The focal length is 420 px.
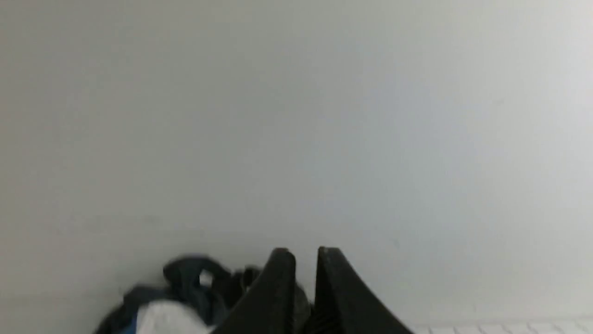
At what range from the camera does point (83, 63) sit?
1.597 feet

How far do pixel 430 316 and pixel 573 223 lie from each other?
257mm

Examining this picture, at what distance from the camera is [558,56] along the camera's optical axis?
533mm

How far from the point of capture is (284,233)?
587 millimetres

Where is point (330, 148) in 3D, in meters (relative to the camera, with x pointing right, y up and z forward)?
(0.042, 0.031, 0.555)

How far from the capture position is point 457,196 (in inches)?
23.54

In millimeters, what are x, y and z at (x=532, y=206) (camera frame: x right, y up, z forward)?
(341, -50, 616)

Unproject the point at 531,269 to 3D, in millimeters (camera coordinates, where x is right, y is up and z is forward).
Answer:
(361, -152, 653)

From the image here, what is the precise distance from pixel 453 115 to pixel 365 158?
0.415 feet

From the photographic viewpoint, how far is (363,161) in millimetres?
565

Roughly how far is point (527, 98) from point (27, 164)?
0.644 meters

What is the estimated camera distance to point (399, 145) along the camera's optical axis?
56.1 centimetres

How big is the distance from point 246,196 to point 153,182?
0.401 feet

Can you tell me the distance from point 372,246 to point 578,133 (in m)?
0.323

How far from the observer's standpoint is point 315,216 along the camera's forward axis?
58.4cm

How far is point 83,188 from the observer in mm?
541

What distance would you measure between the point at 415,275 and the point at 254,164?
0.979ft

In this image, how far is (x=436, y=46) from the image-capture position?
0.514m
